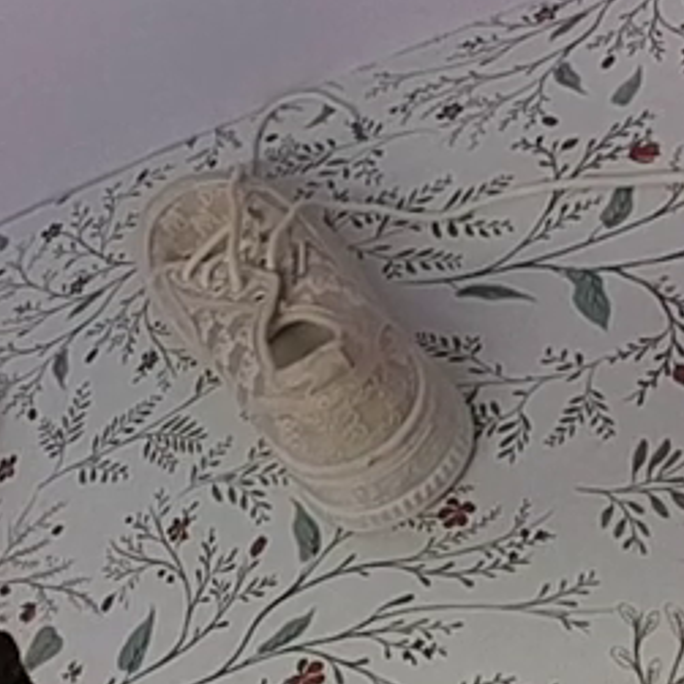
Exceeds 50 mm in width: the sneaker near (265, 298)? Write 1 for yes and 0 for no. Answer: 1
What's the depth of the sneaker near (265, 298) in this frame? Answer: 40 cm
